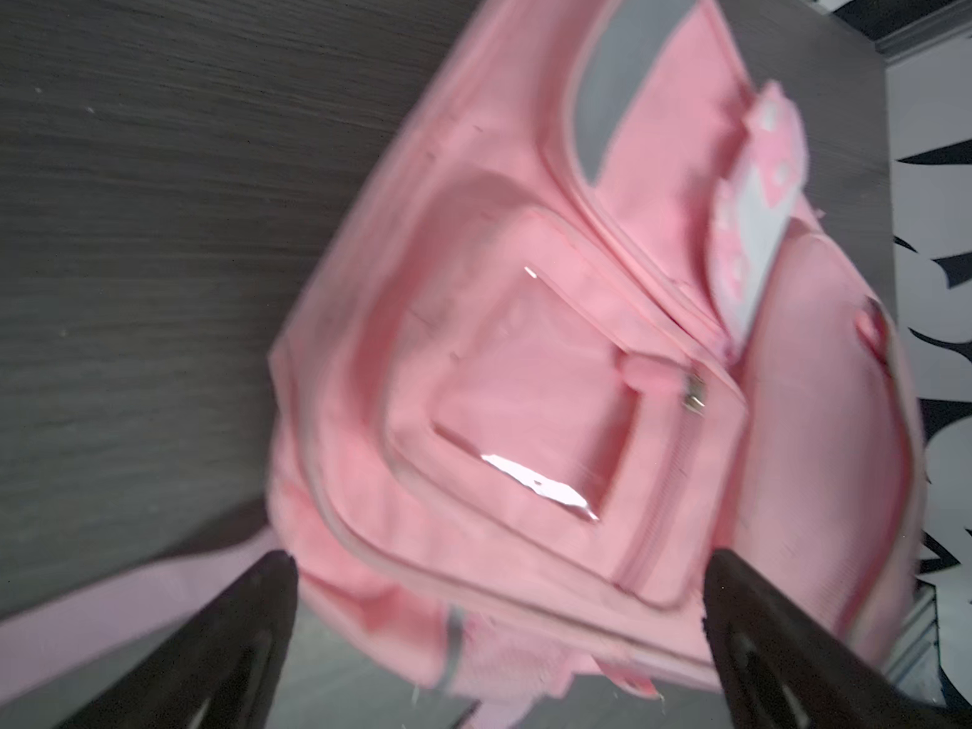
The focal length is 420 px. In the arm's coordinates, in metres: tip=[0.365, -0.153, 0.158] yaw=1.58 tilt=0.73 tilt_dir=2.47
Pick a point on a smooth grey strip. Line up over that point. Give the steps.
Smooth grey strip: at (631, 20)
Spot straight below the gripper: (419, 521)
Gap right in the image: about 0.083 m
Gap up in the image: about 0.178 m
Image right, in the arm's axes = (cos(yaw), sin(yaw)) = (cos(1.58), sin(1.58)) = (-0.009, 1.000)
Image up, in the arm's axes = (-sin(yaw), cos(yaw)) = (-1.000, -0.009)
Move = gap right * image right + gap up * image up = 0.083 * (-0.009, 1.000) + 0.178 * (-1.000, -0.009) = (-0.179, 0.081) m
Goal = tip + move = (0.365, -0.153) + (-0.179, 0.081) = (0.186, -0.072) m
Distance to move = sqrt((-0.179)^2 + 0.081^2) = 0.196 m
Lined up already (within 0.02 m)? 0.196 >= 0.02, so no
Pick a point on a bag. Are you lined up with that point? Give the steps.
Bag: at (589, 362)
Spot straight below the gripper: (419, 521)
Gap right in the image: about 0.072 m
Gap up in the image: about 0.047 m
Image right, in the arm's axes = (cos(yaw), sin(yaw)) = (cos(1.58), sin(1.58)) = (-0.009, 1.000)
Image up, in the arm's axes = (-sin(yaw), cos(yaw)) = (-1.000, -0.009)
Move = gap right * image right + gap up * image up = 0.072 * (-0.009, 1.000) + 0.047 * (-1.000, -0.009) = (-0.048, 0.072) m
Goal = tip + move = (0.365, -0.153) + (-0.048, 0.072) = (0.317, -0.081) m
Distance to move = sqrt((-0.048)^2 + 0.072^2) = 0.087 m
Lined up (within 0.02 m)? 0.087 >= 0.02, so no
